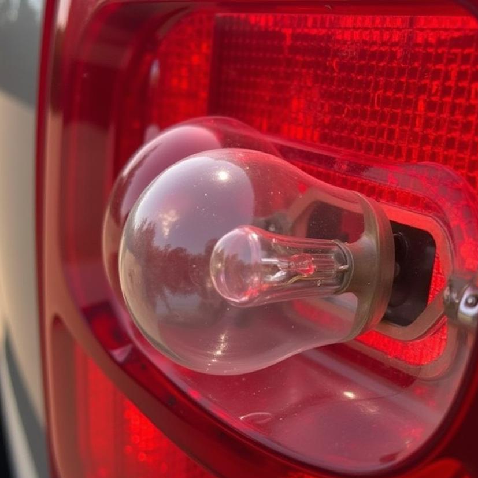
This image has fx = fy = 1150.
depth at pixel (223,245) ... 22.2 centimeters
distance camera to the clear glass bulb at (251,262) ... 22.0 centimeters
the metal terminal at (463,302) camera range ... 21.3 centimeters
closest between pixel (345,449) and pixel (122,378) ... pixel (345,449)
viewer distance to pixel (372,404) ... 23.6 centimeters
